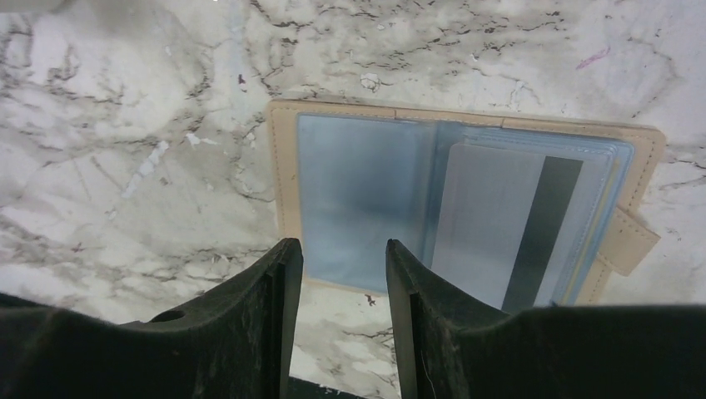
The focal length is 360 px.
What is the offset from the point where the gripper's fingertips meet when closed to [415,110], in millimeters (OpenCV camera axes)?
(31, -58, 4)

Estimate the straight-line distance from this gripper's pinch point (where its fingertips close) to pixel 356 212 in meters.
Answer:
0.04

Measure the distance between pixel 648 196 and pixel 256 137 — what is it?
0.17 m

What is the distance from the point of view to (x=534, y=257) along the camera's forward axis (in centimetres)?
16.8

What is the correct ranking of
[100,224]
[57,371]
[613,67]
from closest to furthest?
1. [57,371]
2. [613,67]
3. [100,224]

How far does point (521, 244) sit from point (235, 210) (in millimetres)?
151

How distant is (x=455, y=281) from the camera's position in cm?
18.8

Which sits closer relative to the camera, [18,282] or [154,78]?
[154,78]

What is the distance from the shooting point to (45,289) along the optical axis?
30.2 centimetres

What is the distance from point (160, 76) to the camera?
0.18 metres

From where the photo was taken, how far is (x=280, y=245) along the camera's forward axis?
134 millimetres

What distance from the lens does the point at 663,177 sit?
0.458 feet

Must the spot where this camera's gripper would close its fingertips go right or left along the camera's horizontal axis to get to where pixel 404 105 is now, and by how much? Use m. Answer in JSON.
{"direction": "right", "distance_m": 0.026}

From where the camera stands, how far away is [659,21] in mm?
119

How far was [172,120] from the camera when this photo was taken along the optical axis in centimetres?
18.8

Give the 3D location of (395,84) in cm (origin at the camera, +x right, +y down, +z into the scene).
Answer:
(1.7, -4.9, 15.0)

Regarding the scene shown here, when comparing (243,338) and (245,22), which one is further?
(245,22)

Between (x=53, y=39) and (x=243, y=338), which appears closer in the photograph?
(x=243, y=338)

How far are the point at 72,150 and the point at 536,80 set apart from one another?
0.26 metres

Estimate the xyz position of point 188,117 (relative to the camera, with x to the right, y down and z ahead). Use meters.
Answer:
(-0.086, -0.043, 0.185)

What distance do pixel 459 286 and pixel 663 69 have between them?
12.3 cm

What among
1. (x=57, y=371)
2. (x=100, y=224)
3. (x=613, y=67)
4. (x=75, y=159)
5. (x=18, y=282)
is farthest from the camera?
(x=18, y=282)

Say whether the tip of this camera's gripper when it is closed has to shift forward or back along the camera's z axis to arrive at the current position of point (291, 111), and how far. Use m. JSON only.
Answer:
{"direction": "forward", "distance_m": 0.019}

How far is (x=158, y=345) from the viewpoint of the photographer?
0.04 metres

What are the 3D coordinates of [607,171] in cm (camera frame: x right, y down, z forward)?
(10.1, -1.2, 14.4)

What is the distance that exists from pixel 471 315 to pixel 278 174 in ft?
0.45

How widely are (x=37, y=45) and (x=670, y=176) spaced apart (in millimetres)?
304
